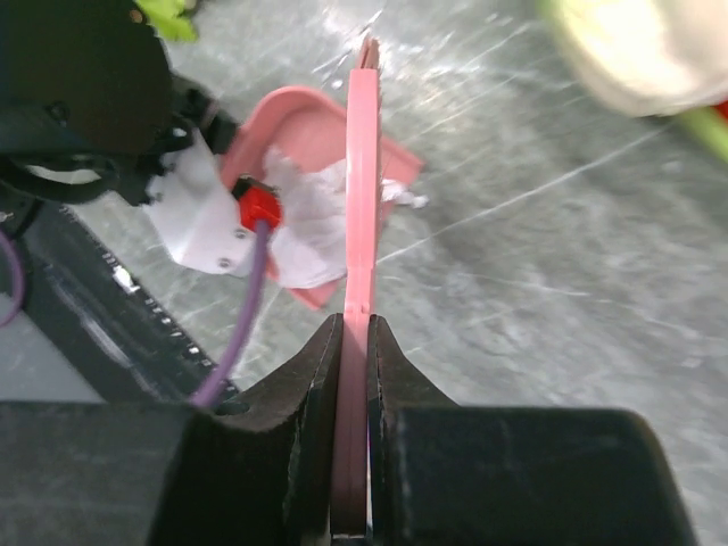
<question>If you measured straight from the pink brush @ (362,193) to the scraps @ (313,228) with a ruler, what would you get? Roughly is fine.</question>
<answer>23 cm</answer>
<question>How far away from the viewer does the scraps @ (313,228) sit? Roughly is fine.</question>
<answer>37 cm</answer>
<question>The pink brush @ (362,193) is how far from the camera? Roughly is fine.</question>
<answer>14 cm</answer>
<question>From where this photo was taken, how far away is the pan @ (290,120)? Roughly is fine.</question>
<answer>36 cm</answer>
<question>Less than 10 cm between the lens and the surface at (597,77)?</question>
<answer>no</answer>
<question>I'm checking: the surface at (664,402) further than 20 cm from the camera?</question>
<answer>yes</answer>
